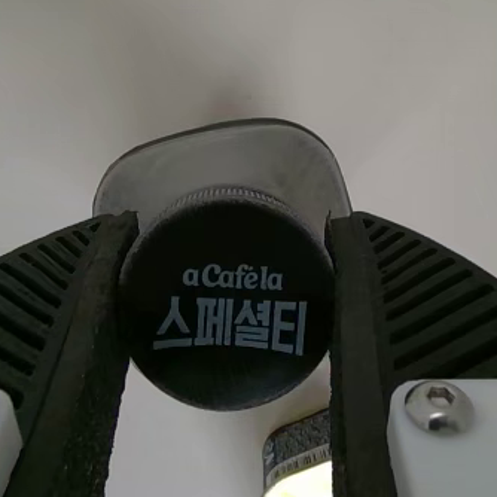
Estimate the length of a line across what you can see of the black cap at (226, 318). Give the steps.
Physical span ≈ 3.7 cm
Edge pixels: (226, 188), (226, 409)
Span in the image = 409 - 188 = 221 px
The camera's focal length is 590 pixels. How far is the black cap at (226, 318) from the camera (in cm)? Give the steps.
Depth = focal length * physical span / span in the image = 590 * 3.7 / 221 = 9.9 cm
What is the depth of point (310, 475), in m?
0.23
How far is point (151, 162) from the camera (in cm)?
13.2
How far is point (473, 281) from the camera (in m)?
0.09
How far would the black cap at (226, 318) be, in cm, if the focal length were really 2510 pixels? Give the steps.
Depth = focal length * physical span / span in the image = 2510 * 3.7 / 221 = 42.0 cm
